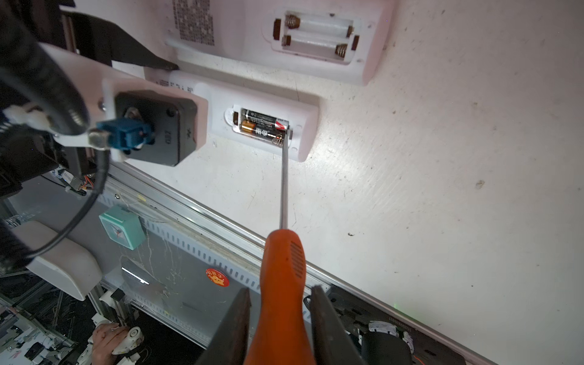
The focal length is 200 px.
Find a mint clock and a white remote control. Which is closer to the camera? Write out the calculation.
Mint clock: pixel (121, 227), depth: about 34.6 cm
White remote control: pixel (303, 126), depth: about 17.7 cm
Depths: 17.7 < 34.6
Closer: white remote control
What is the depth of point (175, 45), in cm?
18.0
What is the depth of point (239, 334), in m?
0.068
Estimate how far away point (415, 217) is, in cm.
20.3
